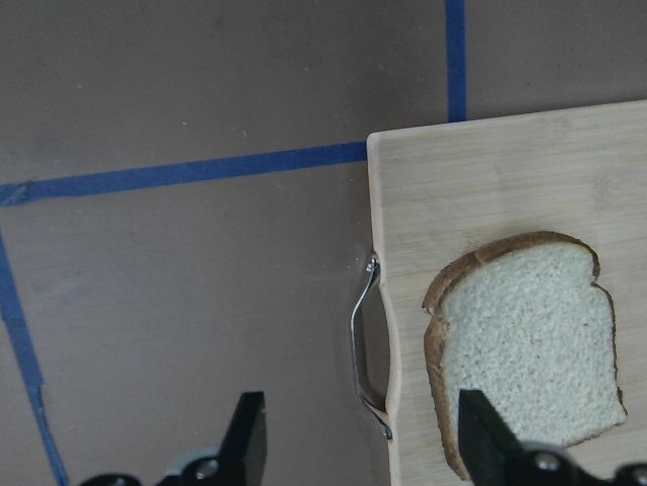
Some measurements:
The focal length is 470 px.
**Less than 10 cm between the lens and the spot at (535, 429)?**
No.

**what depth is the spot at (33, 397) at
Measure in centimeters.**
Looks like 25 cm.

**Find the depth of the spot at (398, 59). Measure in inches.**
Its depth is about 9 in.

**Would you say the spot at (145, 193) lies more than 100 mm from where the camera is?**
Yes.

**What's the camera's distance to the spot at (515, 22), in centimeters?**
Estimated at 23 cm.

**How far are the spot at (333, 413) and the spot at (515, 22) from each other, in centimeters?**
Just about 23 cm.

